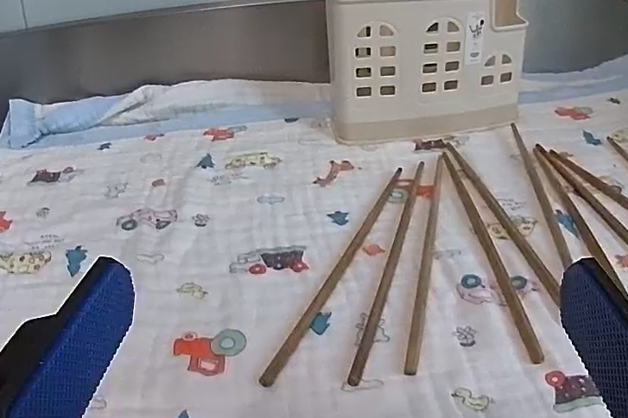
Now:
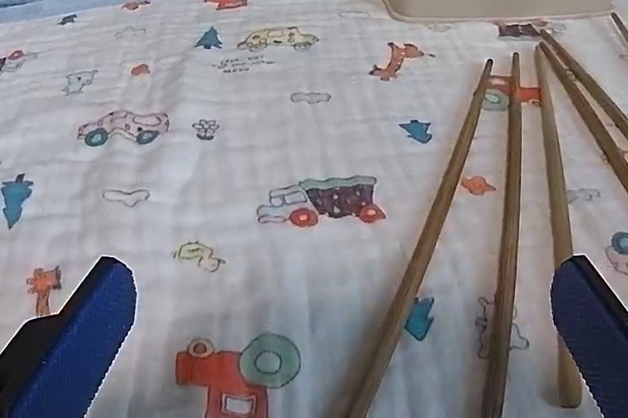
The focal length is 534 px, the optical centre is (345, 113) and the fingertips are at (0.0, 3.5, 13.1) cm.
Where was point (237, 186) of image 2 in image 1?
[219, 253]
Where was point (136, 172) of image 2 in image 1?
[155, 245]
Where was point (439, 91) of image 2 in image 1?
[359, 193]
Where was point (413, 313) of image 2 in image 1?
[317, 320]
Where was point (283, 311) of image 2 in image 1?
[240, 319]
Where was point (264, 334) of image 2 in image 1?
[227, 329]
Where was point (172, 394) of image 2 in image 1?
[171, 360]
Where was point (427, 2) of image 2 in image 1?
[361, 129]
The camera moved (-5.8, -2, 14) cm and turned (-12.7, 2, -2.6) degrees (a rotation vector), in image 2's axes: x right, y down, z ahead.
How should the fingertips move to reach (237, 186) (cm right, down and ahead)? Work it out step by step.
Match in image 1: (219, 253)
Lens distortion: too large to triangulate
Estimated depth ≈ 23.7 cm
Right of the camera ≈ -4.9 cm
Down from the camera ≈ 3.4 cm
Offset = (right, down, depth) − fingertips = (-4.9, 3.4, 23.7) − (0.0, 3.5, 13.1) = (-4.9, -0.1, 10.6) cm
Between the fingers? no
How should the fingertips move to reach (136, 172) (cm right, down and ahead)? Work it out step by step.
Match in image 1: (155, 245)
Lens distortion: too large to triangulate
Estimated depth ≈ 24.1 cm
Right of the camera ≈ -10.0 cm
Down from the camera ≈ 2.8 cm
Offset = (right, down, depth) − fingertips = (-10.0, 2.8, 24.1) − (0.0, 3.5, 13.1) = (-10.0, -0.7, 11.0) cm
Between the fingers? no
